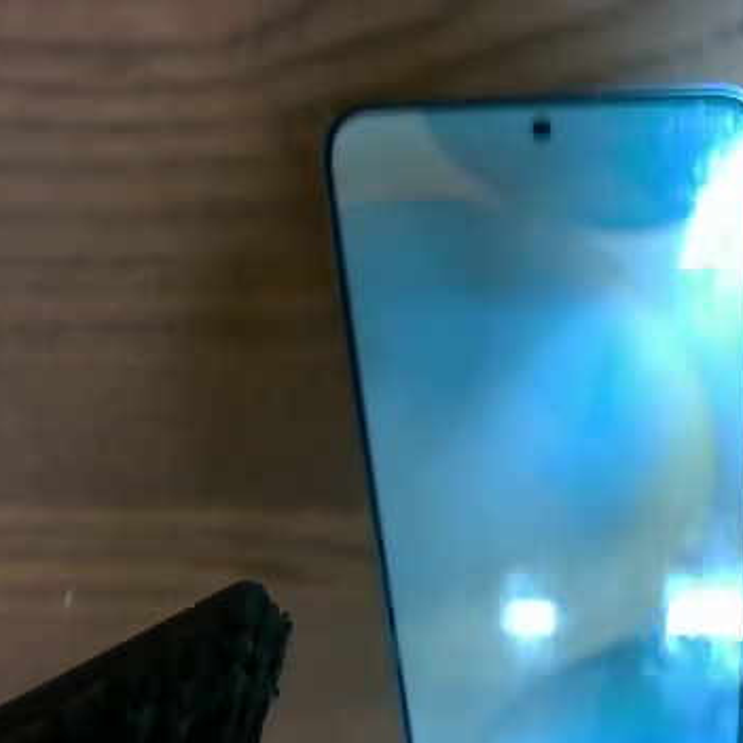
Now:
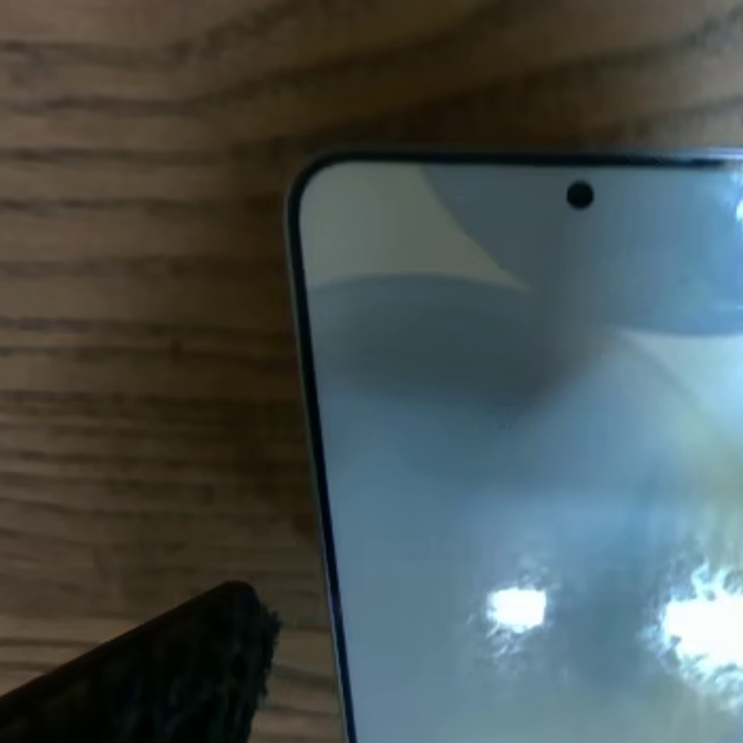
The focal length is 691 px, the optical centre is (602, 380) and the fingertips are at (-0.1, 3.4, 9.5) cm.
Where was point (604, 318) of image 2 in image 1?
[567, 229]
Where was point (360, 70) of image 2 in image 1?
[374, 47]
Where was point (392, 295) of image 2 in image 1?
[407, 216]
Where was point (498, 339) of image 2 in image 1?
[488, 248]
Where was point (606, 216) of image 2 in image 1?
[562, 145]
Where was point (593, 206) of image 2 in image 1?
[552, 137]
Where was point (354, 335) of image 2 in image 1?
[383, 260]
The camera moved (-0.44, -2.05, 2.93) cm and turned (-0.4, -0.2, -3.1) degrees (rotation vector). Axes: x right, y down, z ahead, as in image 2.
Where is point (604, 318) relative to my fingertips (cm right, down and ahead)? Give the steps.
Same point in image 1: (567, 229)
Lens distortion: small
Corrected for the turn = (567, 229) rotated by (0.4, 0.2, 3.1) degrees = (578, 222)
Disparity in y = 222 - 318 = -96 px
Pixels from centre = 222 - 380 = -158 px
Depth = (focal length * move down - pixels from centre * move ahead) / disparity = (691 * (-2.05) - (-158) * 2.93) / (-96) = (-1416.55 - (-462.94)) / (-96) = -953.61 / (-96) = 9.9 cm
Right of the camera = (x - centre x) * depth / focal length = (604 - 602) * 9.9 / 691 = 0.0 cm
Down from the camera = (y - centre y) * depth / focal length = (318 - 380) * 9.9 / 691 = -0.9 cm
Offset = (right, down, depth) - fingertips = (0.0, -0.9, 9.9) - (-0.1, 3.4, 9.5) = (0.1, -4.3, 0.4) cm
Between the fingers? no
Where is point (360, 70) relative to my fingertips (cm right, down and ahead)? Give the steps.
Same point in image 1: (374, 47)
Lens distortion: too large to triangulate
Estimated depth: about 9.2 cm
Right of the camera = (x - centre x) * depth / focal length = (360 - 602) * 9.2 / 691 = -3.2 cm
Down from the camera = (y - centre y) * depth / focal length = (70 - 380) * 9.2 / 691 = -4.1 cm
Offset = (right, down, depth) - fingertips = (-3.2, -4.1, 9.2) - (-0.1, 3.4, 9.5) = (-3.1, -7.5, -0.3) cm
Between the fingers? no
